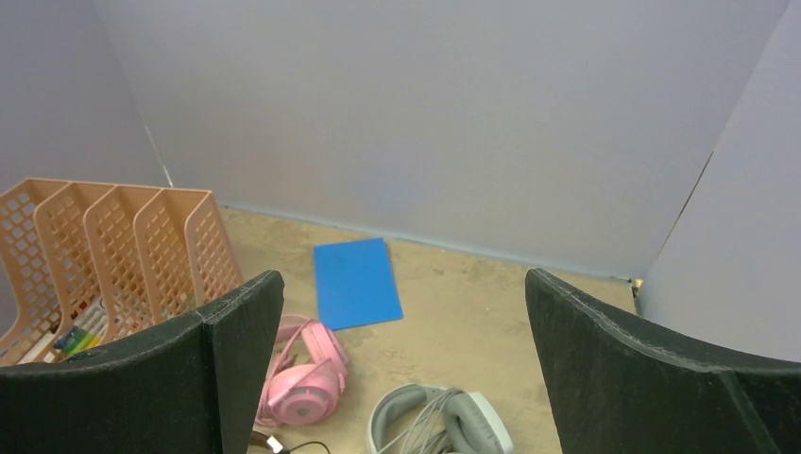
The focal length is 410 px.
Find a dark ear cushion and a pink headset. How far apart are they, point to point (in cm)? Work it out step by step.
Dark ear cushion: pixel (468, 429), depth ~ 55.5 cm
Pink headset: pixel (304, 387), depth ~ 57.4 cm
Difference in the image plane ~ 23.4 cm
Depth difference = 57.4 - 55.5 = 1.9 cm
Total distance = sqrt(difference in the image plane**2 + depth difference**2) = sqrt(23.4**2 + 1.9**2) = 23.5 cm
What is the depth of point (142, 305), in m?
0.728
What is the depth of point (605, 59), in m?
0.644
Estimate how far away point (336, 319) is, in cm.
78.9
